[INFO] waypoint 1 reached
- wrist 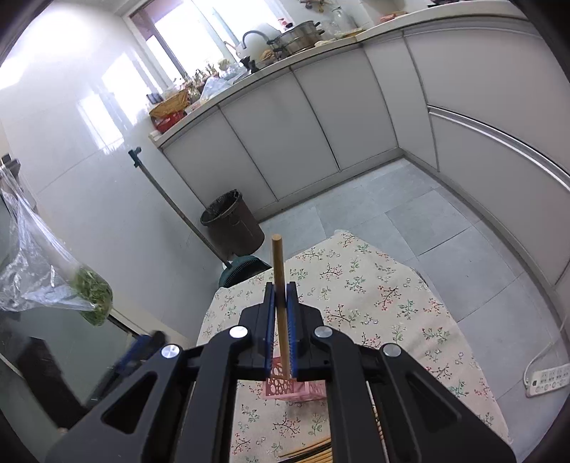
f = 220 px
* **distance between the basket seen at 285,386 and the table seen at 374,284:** 0.265 m
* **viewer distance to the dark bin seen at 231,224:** 1.057 m
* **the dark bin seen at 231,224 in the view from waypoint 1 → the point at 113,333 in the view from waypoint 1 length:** 0.762 m
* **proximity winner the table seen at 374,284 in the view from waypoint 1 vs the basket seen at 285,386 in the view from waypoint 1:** The basket
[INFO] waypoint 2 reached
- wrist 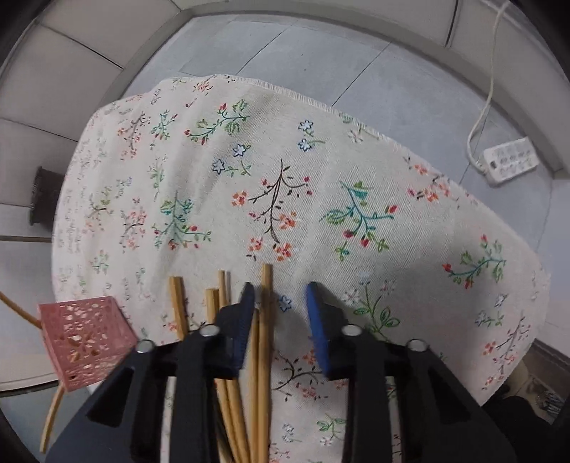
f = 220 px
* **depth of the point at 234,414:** 0.132 m
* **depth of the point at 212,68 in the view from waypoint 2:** 0.508 m
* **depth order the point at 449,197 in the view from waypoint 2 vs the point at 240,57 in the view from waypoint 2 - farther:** The point at 240,57 in the view from waypoint 2
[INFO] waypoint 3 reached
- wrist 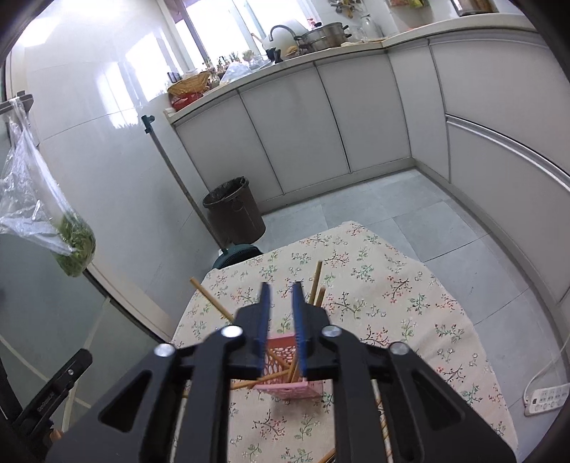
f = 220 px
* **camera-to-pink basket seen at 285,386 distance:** 0.211 m
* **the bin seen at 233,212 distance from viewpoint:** 1.028 m
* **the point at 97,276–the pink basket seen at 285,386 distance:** 0.441 m
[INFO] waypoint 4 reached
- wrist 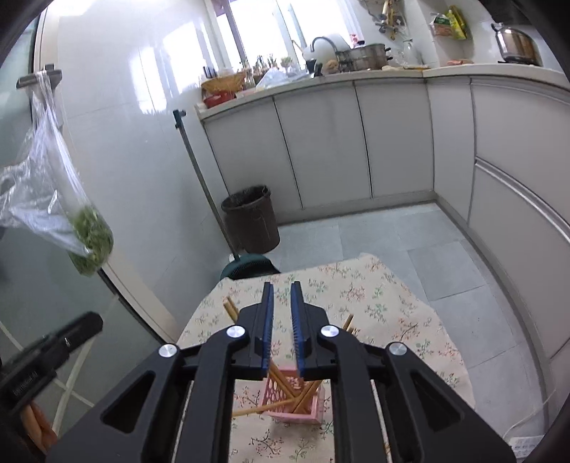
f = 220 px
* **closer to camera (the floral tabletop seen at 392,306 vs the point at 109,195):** The floral tabletop seen at 392,306
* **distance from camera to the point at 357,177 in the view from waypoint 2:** 0.117 m
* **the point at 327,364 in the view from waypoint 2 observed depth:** 0.067 m
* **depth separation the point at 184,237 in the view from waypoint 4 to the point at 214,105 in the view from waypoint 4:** 0.224 m
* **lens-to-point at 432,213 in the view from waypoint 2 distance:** 0.103 m
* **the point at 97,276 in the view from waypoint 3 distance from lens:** 0.351 m
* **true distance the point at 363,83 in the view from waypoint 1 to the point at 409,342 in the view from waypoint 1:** 1.151 m
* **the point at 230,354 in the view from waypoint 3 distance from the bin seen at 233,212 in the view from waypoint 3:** 0.996 m
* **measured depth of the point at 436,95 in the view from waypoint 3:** 0.580 m
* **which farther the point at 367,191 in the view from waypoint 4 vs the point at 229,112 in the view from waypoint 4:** The point at 367,191 in the view from waypoint 4
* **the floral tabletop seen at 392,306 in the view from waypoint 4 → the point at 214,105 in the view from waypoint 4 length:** 1.258 m
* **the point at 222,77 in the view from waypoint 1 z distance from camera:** 1.270 m
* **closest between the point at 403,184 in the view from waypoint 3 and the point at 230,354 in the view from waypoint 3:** The point at 230,354 in the view from waypoint 3
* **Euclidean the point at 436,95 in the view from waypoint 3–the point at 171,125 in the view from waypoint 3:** 1.296 m
